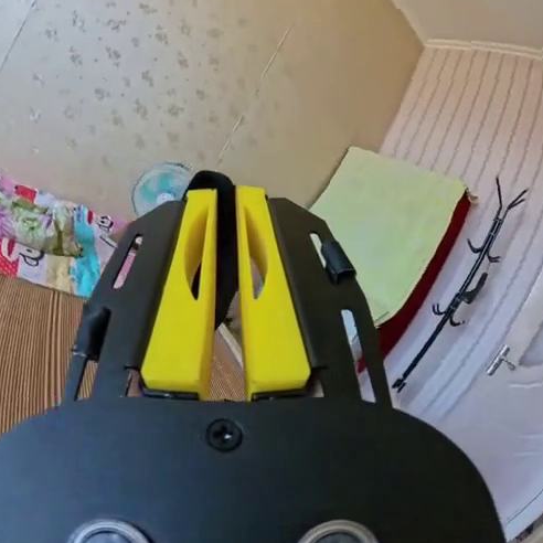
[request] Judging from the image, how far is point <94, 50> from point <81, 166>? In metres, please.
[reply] about 0.652 metres
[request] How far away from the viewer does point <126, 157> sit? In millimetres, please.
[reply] about 1545 millimetres
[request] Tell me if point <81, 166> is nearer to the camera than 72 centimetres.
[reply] no
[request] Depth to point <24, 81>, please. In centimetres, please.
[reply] about 102.8 centimetres
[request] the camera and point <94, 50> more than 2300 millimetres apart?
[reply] no
